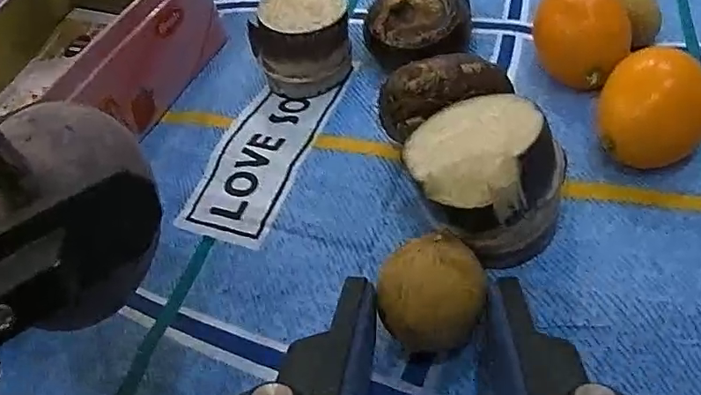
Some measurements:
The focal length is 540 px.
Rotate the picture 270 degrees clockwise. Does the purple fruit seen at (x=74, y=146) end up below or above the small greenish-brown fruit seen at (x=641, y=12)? below
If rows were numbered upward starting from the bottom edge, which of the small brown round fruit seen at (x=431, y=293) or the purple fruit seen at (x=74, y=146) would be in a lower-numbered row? the small brown round fruit
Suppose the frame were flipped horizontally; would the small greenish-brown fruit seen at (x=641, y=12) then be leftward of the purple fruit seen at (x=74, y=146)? yes
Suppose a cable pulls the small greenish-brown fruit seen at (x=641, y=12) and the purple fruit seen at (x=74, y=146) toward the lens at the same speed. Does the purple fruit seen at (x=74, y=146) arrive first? yes
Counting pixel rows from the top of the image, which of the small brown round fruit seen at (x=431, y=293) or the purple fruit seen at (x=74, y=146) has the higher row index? the small brown round fruit
